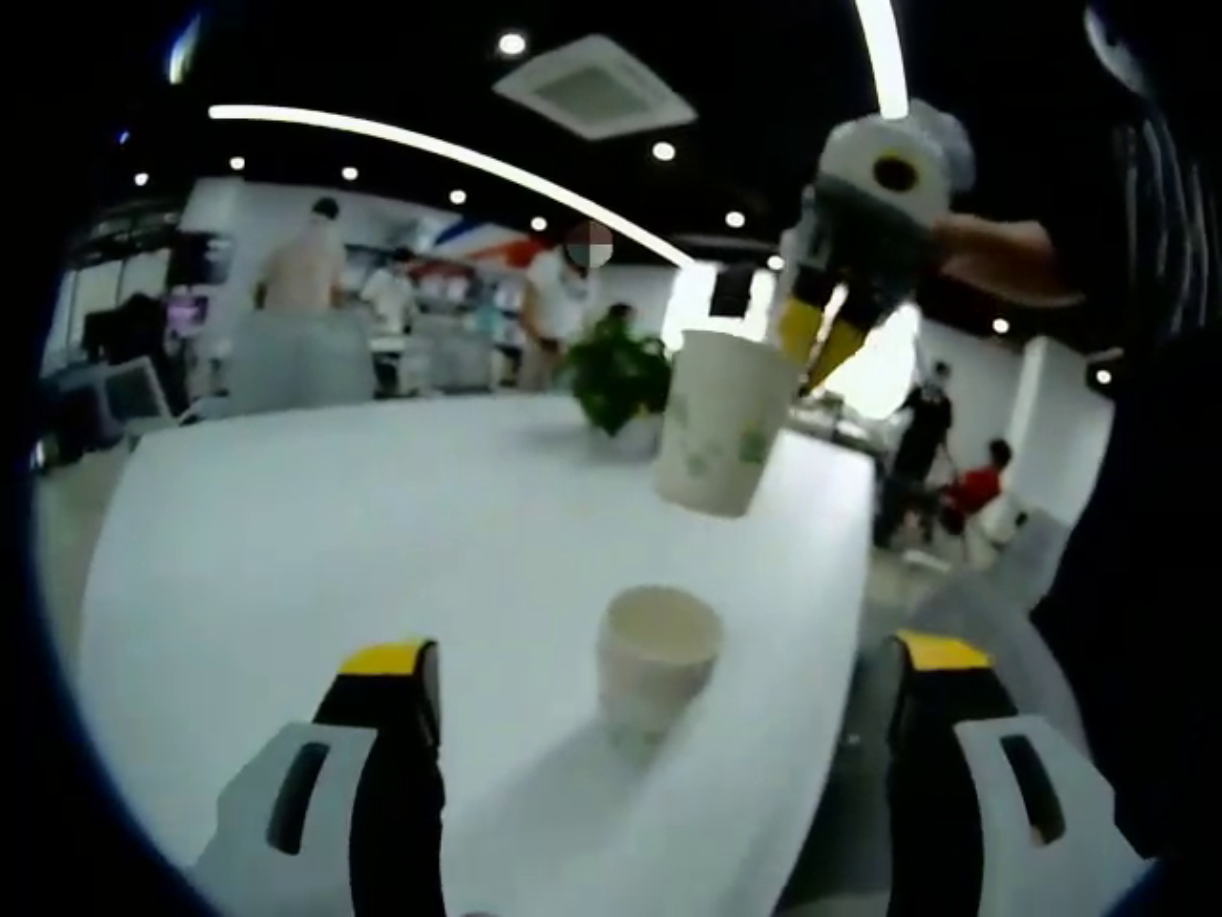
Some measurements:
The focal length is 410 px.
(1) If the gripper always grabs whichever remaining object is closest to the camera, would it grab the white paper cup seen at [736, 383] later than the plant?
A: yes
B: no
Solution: B
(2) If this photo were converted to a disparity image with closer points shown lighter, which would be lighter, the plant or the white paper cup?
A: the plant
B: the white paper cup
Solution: B
